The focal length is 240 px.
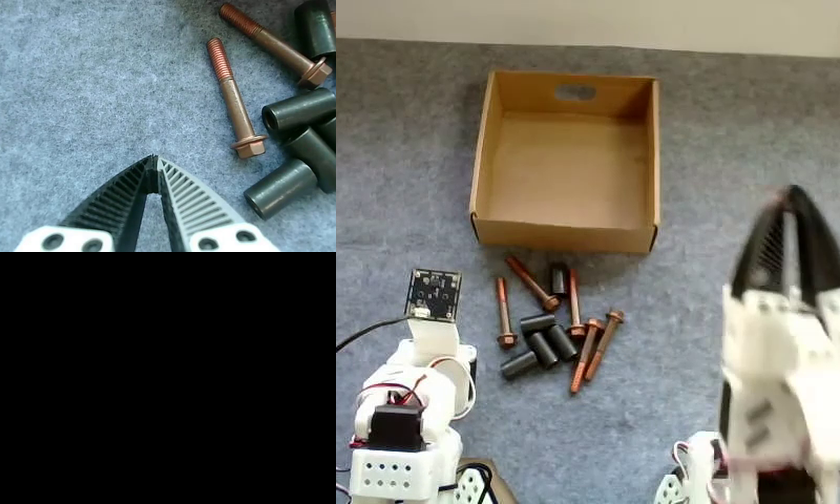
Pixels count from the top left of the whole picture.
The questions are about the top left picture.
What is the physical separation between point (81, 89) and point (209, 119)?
7.5 centimetres

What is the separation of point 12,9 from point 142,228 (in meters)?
0.151

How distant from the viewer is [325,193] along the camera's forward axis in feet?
0.428

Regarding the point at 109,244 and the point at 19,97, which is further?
the point at 19,97

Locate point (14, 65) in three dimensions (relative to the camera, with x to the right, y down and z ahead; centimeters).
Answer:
(-9.0, -3.6, 14.0)

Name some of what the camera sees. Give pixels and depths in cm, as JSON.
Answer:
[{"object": "sleeve", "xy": [281, 188], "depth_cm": 11.8}]

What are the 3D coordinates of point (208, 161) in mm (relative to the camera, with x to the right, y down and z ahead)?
(22, 20, 133)

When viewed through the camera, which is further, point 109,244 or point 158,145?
point 158,145

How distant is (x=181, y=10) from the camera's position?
0.144m

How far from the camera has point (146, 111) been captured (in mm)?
137

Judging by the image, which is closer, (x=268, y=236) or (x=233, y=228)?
(x=233, y=228)

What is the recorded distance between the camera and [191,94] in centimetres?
13.8

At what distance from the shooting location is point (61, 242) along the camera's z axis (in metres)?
0.069

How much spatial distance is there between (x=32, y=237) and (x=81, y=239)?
0.014 m

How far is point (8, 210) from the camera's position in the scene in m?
0.130

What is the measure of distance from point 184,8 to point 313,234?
0.145 meters

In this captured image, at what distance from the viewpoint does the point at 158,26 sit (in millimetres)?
143

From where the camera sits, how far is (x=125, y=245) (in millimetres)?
82
